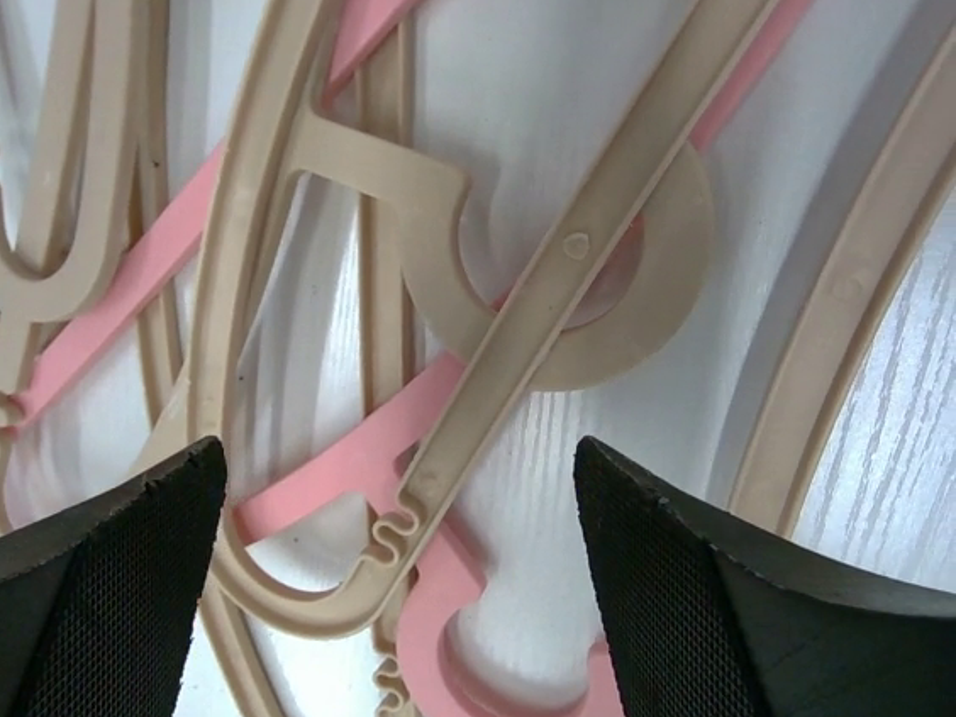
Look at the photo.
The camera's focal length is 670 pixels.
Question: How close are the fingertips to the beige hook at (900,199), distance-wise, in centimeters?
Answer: ~13 cm.

